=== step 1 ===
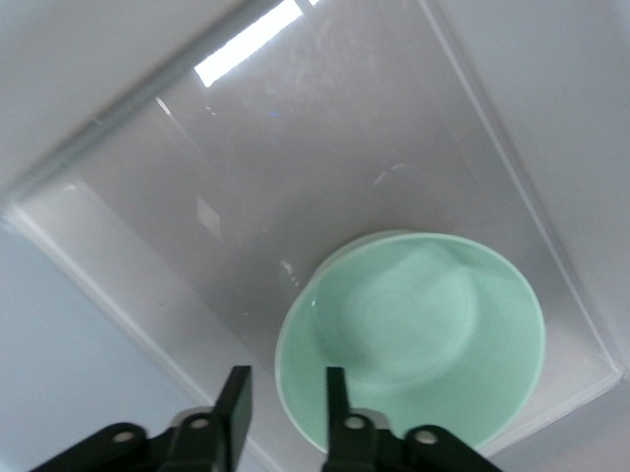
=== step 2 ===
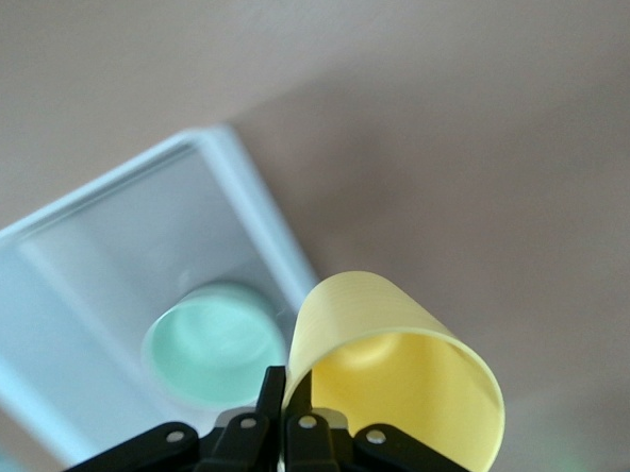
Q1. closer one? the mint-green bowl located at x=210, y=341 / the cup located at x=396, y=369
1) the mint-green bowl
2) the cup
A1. 2)

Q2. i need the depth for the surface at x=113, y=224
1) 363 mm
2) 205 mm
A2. 1)

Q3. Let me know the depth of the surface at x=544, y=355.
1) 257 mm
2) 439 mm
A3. 2)

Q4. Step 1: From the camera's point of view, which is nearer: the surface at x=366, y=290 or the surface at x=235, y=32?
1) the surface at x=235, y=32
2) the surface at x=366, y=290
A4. 1)

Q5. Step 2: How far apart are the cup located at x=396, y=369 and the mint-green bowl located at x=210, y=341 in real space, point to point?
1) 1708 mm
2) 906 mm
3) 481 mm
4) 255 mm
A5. 4)

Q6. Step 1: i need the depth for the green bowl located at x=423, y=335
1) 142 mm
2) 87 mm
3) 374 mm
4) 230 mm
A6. 4)

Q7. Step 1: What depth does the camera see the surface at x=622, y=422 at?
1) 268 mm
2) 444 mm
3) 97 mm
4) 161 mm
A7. 1)

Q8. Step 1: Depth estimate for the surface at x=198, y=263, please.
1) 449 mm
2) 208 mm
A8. 2)

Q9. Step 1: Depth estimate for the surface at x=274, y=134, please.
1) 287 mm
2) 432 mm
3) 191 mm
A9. 3)

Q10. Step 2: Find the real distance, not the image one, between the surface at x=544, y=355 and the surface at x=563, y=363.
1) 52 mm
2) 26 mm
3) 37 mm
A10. 2)

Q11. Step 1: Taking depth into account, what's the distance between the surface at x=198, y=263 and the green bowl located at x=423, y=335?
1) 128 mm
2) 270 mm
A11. 1)

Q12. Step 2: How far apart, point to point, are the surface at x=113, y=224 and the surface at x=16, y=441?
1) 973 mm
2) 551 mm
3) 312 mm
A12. 3)

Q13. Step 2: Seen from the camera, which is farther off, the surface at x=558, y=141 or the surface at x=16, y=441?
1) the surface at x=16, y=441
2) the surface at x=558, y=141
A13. 1)

